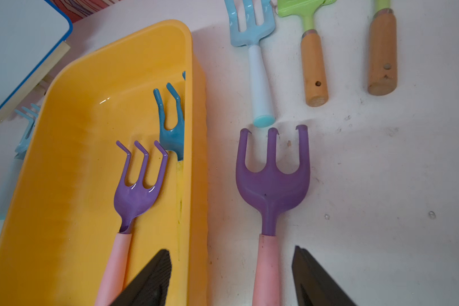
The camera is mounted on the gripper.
Check the distance from my fingertips to the purple hand rake at (269, 188). In millimetres, please. No need to be exact.
Answer: 93mm
